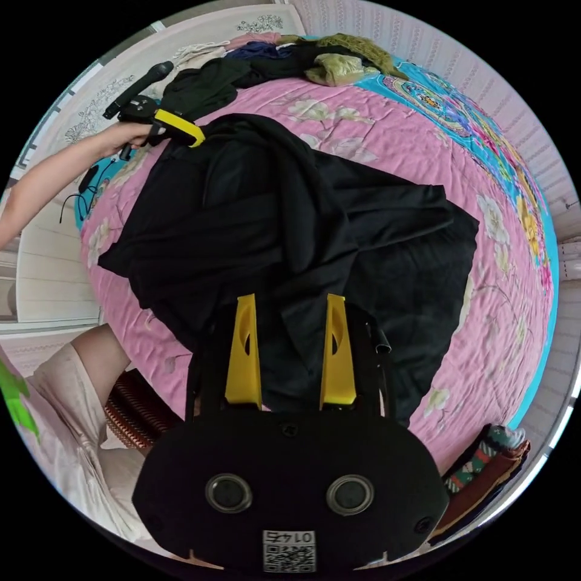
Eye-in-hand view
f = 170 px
the point at (192, 337) camera depth ... 24.7 cm
lens-to-point at (216, 211) distance ... 25.1 cm
the point at (142, 321) camera distance ... 27.9 cm
spatial distance the point at (192, 337) to the point at (311, 243) ... 24.6 cm
the point at (216, 211) → the point at (370, 230) length ... 26.0 cm
the point at (403, 311) z distance from camera ... 23.5 cm
measured depth of the point at (370, 230) ... 24.7 cm
